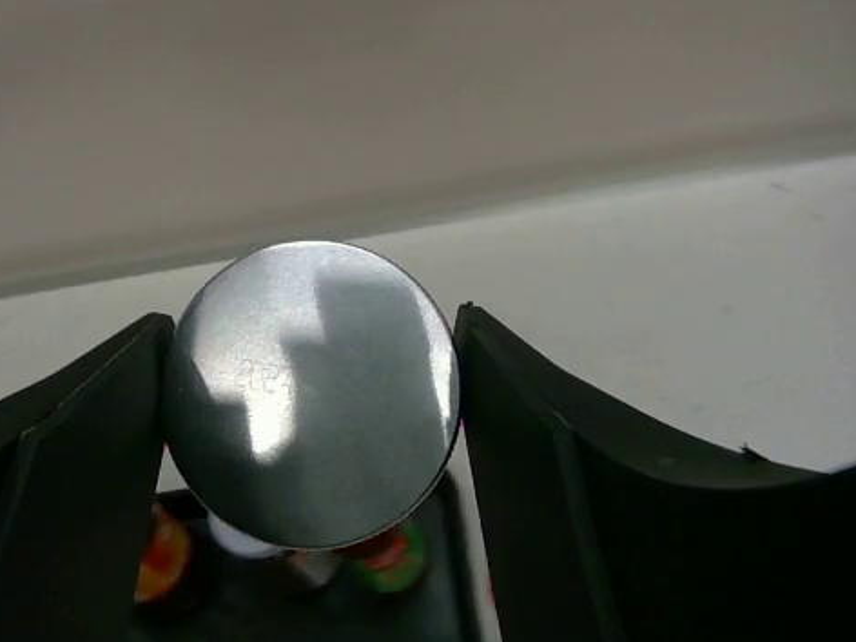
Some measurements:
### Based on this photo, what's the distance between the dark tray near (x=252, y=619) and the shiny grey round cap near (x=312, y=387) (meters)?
0.441 m

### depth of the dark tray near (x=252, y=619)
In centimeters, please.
49.7 cm

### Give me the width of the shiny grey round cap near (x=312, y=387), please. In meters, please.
0.055 m

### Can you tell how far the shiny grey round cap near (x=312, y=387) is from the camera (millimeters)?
133 mm

